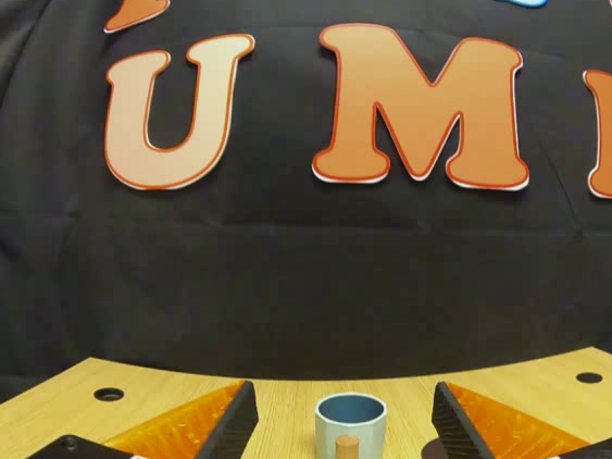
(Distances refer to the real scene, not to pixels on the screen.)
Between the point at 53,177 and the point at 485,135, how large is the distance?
33.03 inches

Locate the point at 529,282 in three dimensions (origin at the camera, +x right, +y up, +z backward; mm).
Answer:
(415, -111, -544)

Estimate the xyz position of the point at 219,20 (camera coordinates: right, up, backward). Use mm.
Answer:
(-175, 444, -528)

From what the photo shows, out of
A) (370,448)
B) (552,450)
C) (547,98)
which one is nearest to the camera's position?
(552,450)

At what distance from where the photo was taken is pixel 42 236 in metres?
0.596

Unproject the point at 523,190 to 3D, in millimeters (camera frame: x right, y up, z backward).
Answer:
(381, 81, -524)

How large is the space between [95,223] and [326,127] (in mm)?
475

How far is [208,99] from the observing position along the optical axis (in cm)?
54.4

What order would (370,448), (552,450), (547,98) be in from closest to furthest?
1. (552,450)
2. (370,448)
3. (547,98)

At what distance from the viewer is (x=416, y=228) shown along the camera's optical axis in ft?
1.803

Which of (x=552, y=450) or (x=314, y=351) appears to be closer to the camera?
(x=552, y=450)

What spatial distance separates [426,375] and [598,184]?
1.826 ft

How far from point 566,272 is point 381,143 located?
46.5 cm

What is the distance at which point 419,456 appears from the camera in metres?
0.331

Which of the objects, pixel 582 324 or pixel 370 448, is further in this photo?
pixel 582 324

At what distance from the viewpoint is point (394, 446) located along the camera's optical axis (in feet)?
1.183

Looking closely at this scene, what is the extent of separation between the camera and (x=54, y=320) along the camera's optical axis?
620 mm

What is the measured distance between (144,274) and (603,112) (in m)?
0.991

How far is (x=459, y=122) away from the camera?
0.522 m

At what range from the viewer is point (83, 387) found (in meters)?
0.474

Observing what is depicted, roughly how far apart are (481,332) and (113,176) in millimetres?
760

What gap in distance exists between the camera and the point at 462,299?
561 millimetres
